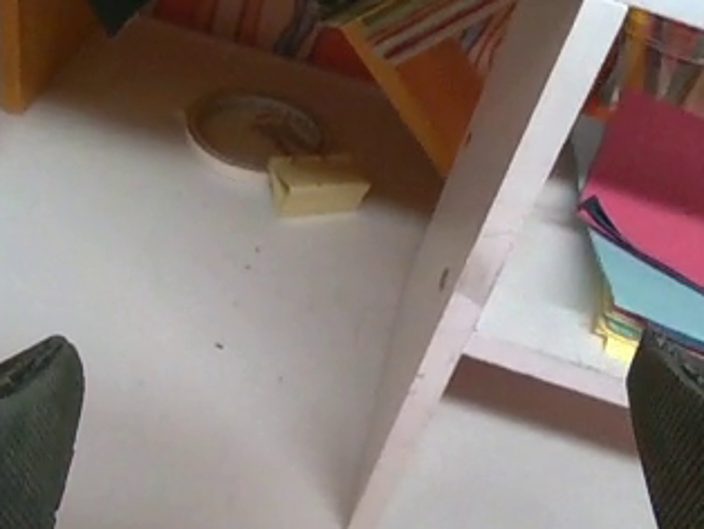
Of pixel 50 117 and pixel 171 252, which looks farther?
pixel 50 117

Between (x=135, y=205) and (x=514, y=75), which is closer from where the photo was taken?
(x=514, y=75)

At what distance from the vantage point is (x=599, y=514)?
1.300 feet

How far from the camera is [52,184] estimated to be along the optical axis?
47.4 centimetres

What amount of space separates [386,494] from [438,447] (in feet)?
0.232

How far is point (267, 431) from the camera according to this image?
1.270 feet

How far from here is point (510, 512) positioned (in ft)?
1.265

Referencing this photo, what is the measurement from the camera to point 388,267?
0.490 meters

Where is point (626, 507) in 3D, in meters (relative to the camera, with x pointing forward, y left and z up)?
(0.403, -0.126, -0.112)

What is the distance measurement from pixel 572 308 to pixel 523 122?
0.275ft

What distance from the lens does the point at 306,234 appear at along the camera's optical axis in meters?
0.495

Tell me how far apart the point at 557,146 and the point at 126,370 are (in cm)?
23.5

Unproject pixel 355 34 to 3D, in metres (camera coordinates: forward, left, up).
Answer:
(0.437, -0.002, 0.114)

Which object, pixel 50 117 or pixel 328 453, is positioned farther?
pixel 50 117

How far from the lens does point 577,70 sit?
0.220 meters

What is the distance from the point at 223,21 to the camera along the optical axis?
64.9cm

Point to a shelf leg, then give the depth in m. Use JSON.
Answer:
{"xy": [474, 229], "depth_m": 0.272}

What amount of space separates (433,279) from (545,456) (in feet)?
0.436
